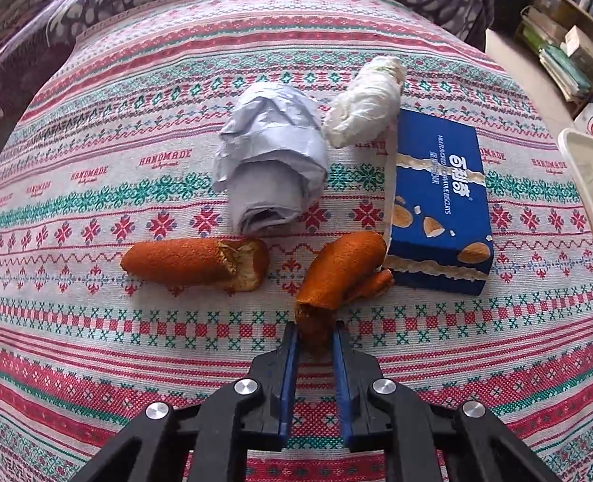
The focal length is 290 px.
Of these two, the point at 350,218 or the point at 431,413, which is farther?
the point at 350,218

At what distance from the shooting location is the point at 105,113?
0.198 metres

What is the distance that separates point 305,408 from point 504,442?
0.087 metres

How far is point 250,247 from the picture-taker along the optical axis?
13.2 centimetres

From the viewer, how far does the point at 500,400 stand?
0.105 meters

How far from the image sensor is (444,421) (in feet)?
0.211

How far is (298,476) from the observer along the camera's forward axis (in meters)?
0.100

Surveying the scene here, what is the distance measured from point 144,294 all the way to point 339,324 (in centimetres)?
10.2

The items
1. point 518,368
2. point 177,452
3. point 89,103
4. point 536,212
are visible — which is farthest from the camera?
point 89,103

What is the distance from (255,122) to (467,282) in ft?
0.403

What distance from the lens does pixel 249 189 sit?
11.4 cm

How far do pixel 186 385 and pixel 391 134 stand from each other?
0.172 metres

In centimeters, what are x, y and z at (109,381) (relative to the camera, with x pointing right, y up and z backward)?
(-10.1, -7.2, -11.7)

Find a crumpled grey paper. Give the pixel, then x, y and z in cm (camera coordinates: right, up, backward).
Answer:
(272,160), at (-1.0, 3.2, -11.2)

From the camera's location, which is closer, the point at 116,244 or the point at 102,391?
the point at 102,391

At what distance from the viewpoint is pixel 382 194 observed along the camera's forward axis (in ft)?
0.502

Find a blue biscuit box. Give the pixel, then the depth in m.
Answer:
[437,202], 0.129 m

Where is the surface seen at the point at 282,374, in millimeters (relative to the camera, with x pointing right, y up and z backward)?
(-5, -43, -86)

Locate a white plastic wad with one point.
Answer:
(368, 100)

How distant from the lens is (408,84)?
189 mm

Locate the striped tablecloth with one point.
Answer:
(131, 363)
